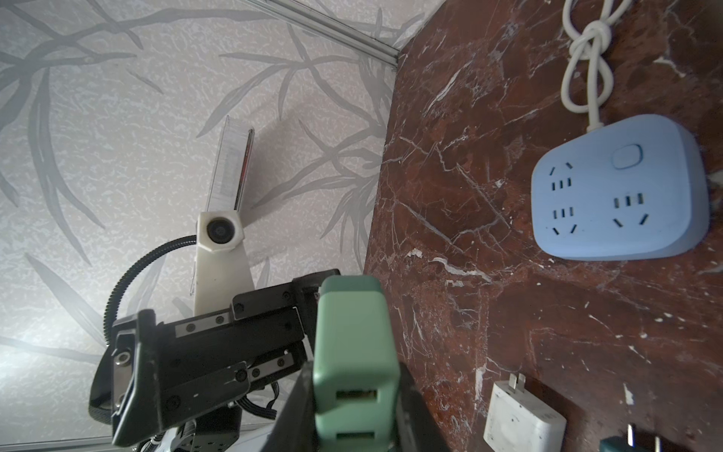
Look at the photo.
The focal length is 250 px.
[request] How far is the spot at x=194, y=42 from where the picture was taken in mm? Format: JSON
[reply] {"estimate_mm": 589}
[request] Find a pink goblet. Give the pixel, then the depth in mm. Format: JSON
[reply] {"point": null, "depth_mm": null}
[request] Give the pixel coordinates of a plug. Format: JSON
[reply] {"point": [354, 339]}
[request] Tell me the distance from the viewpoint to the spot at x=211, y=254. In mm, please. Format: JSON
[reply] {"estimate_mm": 213}
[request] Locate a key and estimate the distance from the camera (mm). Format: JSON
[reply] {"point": null, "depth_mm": null}
